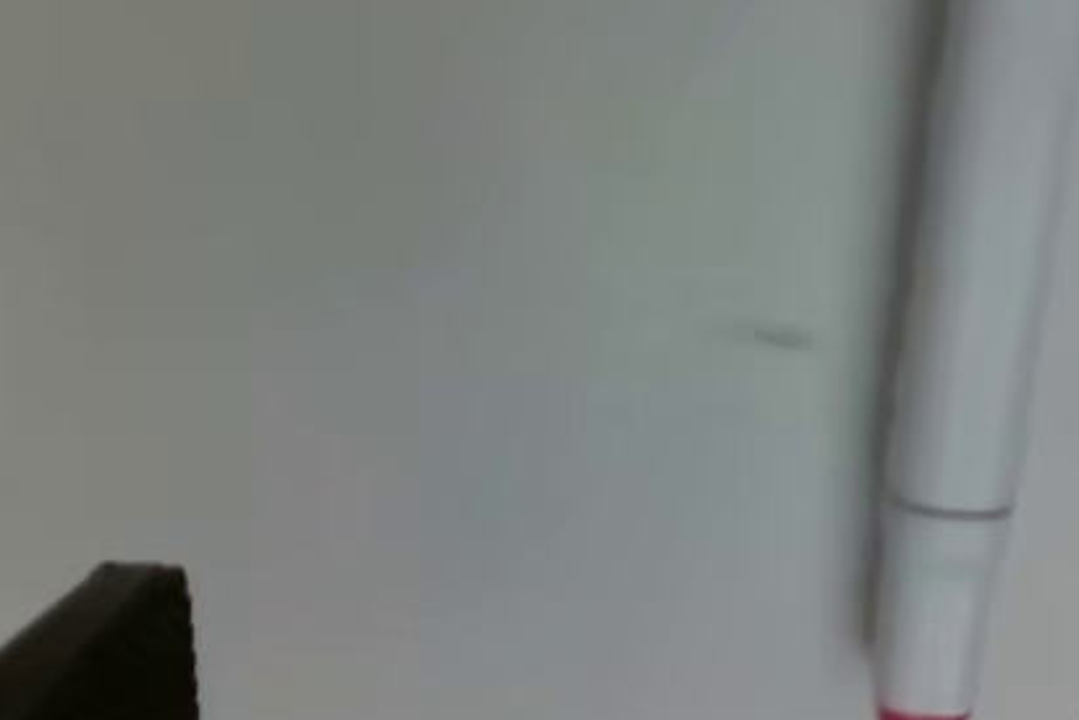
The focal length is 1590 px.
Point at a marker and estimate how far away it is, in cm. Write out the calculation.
Position in the image: (1006, 171)
Edges: (921, 150), (1061, 173)
Size in pixels = sqrt((1061 - 921)**2 + (173 - 150)**2) = 142 px
Real size ~ 1.6 cm
Depth = focal length * real size / size in pixels = 1590 * 1.6 / 142 = 17.9 cm
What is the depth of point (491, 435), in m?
0.205
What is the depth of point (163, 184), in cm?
19.4
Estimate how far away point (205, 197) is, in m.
0.194
